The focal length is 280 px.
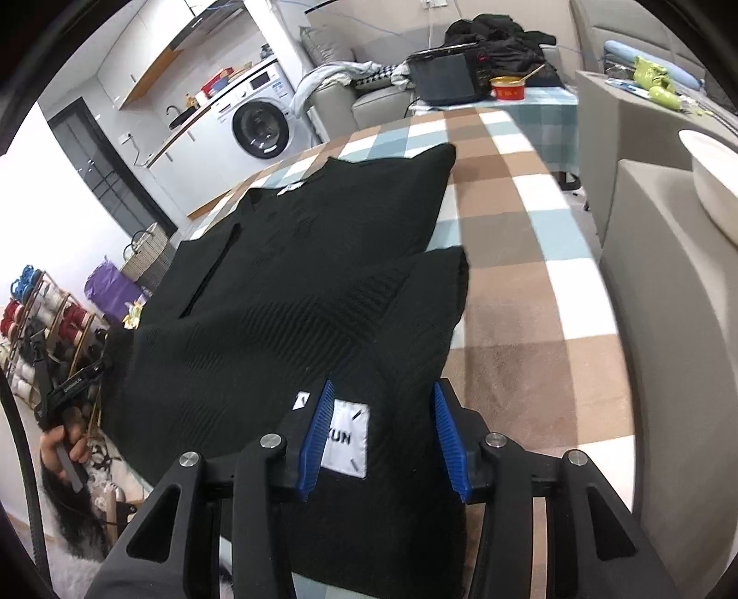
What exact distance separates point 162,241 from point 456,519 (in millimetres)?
2062

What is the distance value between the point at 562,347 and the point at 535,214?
0.131 metres

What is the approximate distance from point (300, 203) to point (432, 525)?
1.205 ft

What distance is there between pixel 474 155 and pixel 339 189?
17.8 cm

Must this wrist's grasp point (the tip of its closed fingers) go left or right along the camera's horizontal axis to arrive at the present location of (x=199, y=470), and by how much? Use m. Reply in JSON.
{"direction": "left", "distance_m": 0.053}

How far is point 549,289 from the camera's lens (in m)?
0.170

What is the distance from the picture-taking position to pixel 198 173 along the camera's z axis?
7.551ft

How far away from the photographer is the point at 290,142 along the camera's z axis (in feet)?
6.234

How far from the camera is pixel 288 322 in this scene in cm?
19.7

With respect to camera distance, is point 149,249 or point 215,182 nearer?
point 149,249

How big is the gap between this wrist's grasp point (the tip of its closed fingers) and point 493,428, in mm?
68

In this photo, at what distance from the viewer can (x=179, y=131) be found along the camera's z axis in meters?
1.871

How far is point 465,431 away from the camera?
0.273 feet

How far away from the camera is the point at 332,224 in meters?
0.282

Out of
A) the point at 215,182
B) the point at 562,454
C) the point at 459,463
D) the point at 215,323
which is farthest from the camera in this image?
the point at 215,182

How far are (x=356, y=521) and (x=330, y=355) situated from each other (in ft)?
0.342

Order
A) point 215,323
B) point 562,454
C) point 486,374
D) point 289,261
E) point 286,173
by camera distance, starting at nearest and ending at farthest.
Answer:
point 562,454, point 486,374, point 215,323, point 289,261, point 286,173

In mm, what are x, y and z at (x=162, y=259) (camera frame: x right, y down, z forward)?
(-1408, -368, 1423)

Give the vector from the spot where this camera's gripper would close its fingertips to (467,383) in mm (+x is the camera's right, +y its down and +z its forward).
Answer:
(51, 4, 30)

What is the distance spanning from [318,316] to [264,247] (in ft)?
0.587

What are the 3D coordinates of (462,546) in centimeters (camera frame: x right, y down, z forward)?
(4.2, 11.5, 10.2)

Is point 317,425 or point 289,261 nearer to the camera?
point 317,425

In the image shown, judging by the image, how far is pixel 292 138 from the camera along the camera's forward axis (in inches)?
73.63

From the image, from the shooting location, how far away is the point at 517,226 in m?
0.212

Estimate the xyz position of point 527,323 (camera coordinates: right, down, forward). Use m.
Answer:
(0.095, 0.005, 0.164)

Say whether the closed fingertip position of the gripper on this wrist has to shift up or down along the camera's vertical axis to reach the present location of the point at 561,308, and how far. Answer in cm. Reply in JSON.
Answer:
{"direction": "up", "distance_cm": 4.2}

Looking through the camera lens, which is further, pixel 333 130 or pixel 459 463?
pixel 333 130
